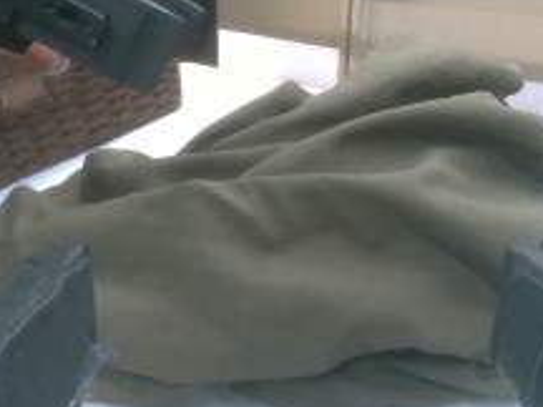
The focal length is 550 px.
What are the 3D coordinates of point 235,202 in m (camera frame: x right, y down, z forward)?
(-0.013, 0.000, 0.199)

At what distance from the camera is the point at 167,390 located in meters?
0.238

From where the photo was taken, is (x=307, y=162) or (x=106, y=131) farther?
(x=106, y=131)

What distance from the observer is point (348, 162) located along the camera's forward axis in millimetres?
217

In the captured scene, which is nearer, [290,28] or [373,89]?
[373,89]

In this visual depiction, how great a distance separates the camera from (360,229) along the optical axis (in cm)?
20.7

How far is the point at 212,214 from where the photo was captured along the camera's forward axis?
201 millimetres

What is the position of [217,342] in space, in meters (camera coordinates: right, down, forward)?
(-0.021, 0.054, 0.206)

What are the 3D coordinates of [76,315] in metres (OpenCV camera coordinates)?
(-0.031, 0.018, 0.083)

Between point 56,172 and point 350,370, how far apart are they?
0.993 feet

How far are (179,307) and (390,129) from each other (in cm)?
10.7

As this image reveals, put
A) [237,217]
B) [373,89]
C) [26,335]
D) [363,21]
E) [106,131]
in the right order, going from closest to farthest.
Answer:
[26,335] → [237,217] → [373,89] → [106,131] → [363,21]

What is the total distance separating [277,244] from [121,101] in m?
0.339

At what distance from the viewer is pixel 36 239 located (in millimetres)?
214

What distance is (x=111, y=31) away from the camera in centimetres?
14.7

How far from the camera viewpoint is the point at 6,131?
1.339 feet

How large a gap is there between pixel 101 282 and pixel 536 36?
150.0 centimetres

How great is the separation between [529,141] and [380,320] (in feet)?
0.290

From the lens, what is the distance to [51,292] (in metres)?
0.076

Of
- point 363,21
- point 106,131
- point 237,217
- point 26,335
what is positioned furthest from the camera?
point 363,21

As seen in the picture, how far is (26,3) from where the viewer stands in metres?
0.141

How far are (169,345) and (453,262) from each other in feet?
0.374
